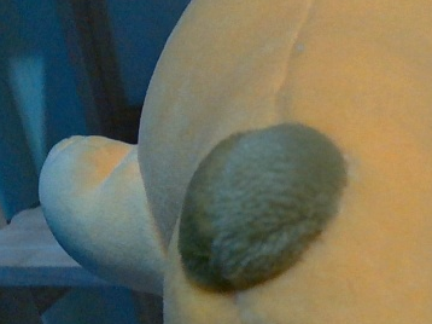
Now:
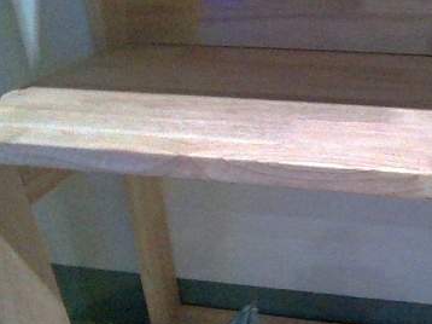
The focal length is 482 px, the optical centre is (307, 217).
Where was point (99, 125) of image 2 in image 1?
hidden
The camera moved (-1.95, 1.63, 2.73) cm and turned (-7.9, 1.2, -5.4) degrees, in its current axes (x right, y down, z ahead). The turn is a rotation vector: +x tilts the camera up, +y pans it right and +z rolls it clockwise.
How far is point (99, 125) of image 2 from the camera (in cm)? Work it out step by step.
Match in image 1: hidden, so can't triangulate
Depth by eye ~ 33.0 cm
